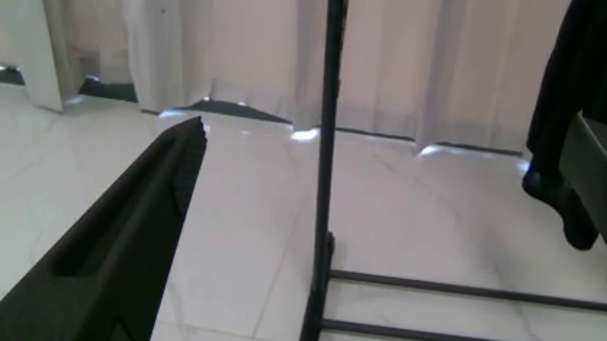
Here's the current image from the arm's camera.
the surface at x=414, y=42 camera depth: 1.5 m
the surface at x=170, y=18 camera depth: 1.6 m
the surface at x=48, y=23 camera depth: 1.6 m
the surface at x=453, y=32 camera depth: 1.5 m
